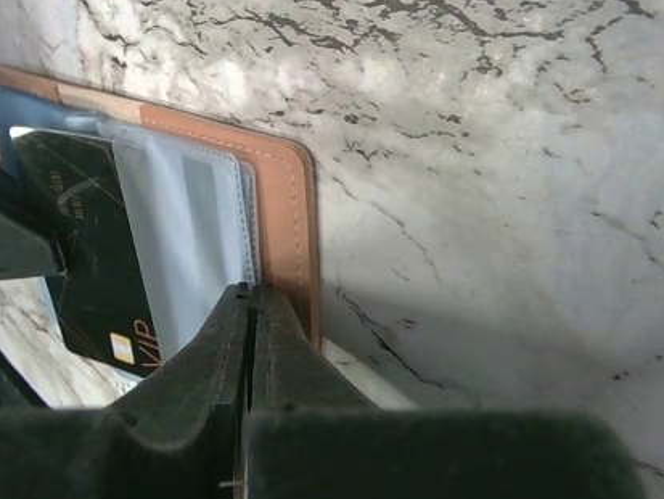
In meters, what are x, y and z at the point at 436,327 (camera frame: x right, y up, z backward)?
(0.020, -0.015, -0.126)

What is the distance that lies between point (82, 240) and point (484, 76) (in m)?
0.14

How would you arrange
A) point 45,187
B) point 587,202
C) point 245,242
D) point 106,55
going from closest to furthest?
point 587,202 → point 245,242 → point 106,55 → point 45,187

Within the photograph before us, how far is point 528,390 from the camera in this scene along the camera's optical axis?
117 mm

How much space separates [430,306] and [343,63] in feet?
0.16

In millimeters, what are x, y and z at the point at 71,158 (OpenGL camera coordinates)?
(-75, 26, -176)

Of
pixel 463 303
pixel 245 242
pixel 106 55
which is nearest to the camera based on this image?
pixel 463 303

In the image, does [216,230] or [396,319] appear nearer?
[396,319]

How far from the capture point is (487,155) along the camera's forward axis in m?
0.10

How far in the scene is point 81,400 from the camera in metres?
0.30

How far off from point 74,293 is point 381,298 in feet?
0.40

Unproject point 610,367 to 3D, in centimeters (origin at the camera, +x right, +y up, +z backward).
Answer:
(4.4, -1.9, -10.4)

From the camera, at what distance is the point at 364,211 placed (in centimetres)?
12.6

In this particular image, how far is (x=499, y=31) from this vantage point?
9.4 cm

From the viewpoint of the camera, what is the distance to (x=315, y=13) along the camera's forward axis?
115 mm

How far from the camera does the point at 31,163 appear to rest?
190 mm

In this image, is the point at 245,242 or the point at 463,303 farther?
the point at 245,242

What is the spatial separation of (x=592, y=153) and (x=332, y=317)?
2.83 inches

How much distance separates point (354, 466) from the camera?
0.03m

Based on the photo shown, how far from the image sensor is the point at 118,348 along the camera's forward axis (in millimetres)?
208

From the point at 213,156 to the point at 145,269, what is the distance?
0.05 m

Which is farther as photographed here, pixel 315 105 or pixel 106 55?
pixel 106 55

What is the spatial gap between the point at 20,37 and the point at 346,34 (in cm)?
14.2
